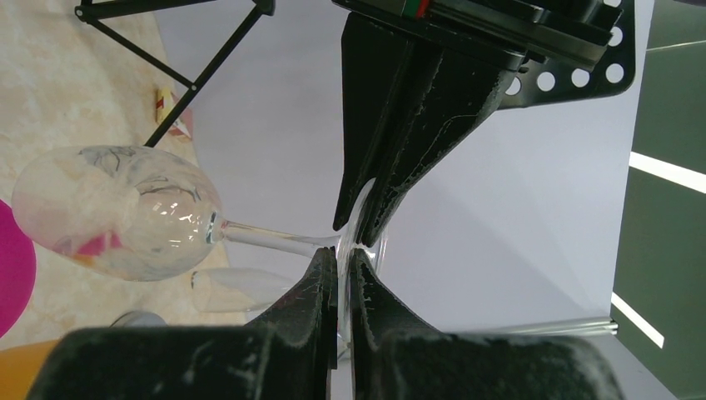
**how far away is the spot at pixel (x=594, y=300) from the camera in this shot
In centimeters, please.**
The spot at pixel (x=594, y=300) sits about 89.4 centimeters away.

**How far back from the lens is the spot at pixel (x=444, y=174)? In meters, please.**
The depth is 0.784 meters.

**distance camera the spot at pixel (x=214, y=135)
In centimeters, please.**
The depth is 75.7 centimeters.

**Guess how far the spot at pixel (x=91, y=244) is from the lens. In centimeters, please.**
Maybe 15.8 centimeters.

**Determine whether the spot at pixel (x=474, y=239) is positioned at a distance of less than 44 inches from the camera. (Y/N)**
Y

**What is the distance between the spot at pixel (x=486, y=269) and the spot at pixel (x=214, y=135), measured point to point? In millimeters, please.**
That's roughly 691 millimeters.

